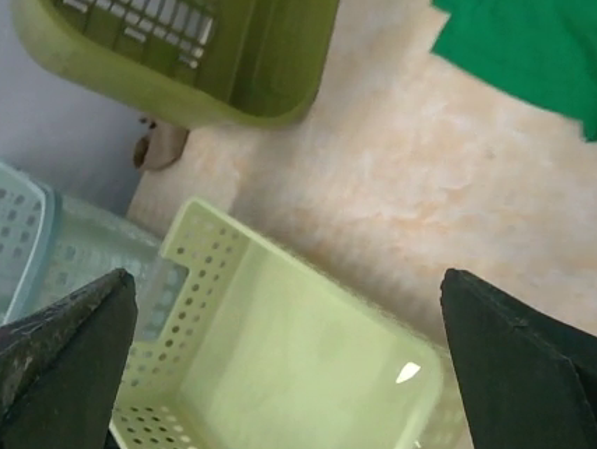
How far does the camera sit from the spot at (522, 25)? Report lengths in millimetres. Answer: 389 mm
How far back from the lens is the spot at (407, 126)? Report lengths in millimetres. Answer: 447 mm
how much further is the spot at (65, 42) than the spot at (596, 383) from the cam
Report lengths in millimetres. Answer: 326 mm
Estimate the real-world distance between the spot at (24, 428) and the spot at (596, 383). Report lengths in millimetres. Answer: 86 mm
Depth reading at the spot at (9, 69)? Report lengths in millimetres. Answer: 655 mm
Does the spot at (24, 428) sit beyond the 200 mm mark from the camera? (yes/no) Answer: no
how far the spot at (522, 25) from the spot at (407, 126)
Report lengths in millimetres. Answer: 113 mm
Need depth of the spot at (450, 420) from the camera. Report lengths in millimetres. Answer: 329 mm
